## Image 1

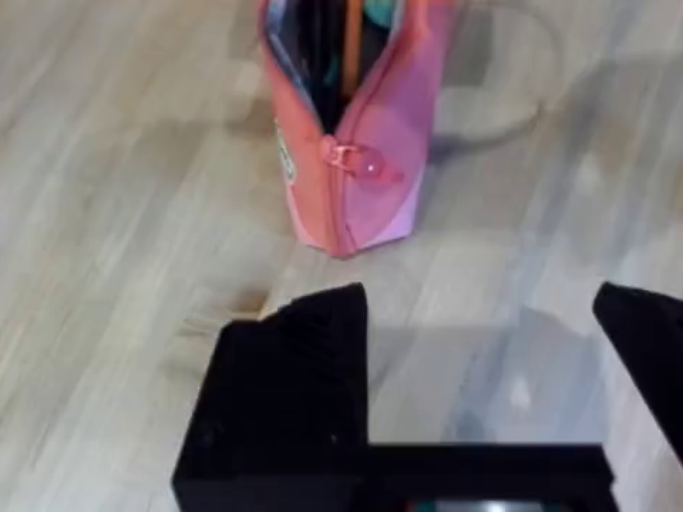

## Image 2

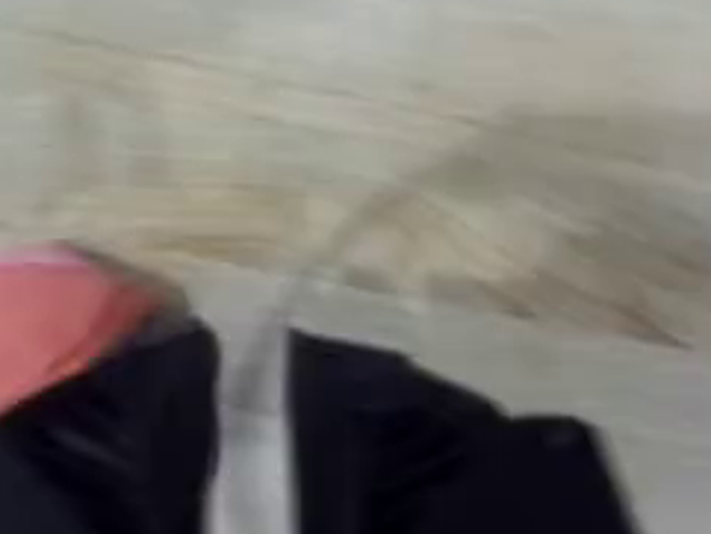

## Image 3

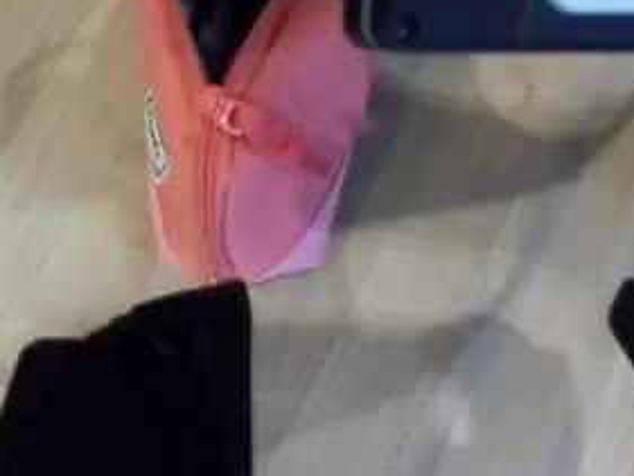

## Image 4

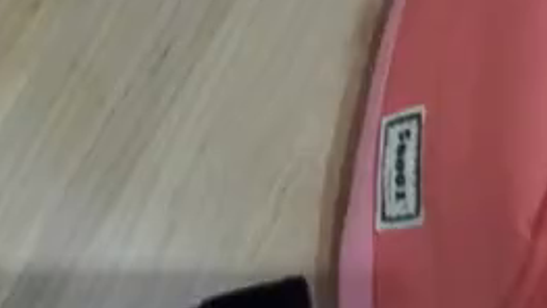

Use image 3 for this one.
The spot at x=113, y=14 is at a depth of 0.404 meters.
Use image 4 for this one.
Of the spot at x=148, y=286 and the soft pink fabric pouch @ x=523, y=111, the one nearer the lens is the soft pink fabric pouch @ x=523, y=111.
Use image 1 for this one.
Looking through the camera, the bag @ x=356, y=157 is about 0.264 meters away.
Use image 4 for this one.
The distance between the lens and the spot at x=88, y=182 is 0.264 meters.
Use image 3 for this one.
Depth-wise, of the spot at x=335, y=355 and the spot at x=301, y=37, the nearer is the spot at x=301, y=37.
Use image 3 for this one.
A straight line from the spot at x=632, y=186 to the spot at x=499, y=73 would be 0.083 meters long.
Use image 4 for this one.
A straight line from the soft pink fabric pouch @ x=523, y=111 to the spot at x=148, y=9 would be 0.145 meters long.
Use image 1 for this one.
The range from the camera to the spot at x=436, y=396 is 0.325 meters.
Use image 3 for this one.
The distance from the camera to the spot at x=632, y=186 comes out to 0.405 meters.
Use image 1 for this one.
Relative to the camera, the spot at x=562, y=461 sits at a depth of 0.101 meters.
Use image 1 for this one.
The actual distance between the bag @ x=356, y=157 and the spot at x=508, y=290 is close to 0.146 meters.
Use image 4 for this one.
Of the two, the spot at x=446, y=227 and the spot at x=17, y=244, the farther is the spot at x=17, y=244.
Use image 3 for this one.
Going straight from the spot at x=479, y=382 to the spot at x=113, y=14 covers 0.250 meters.
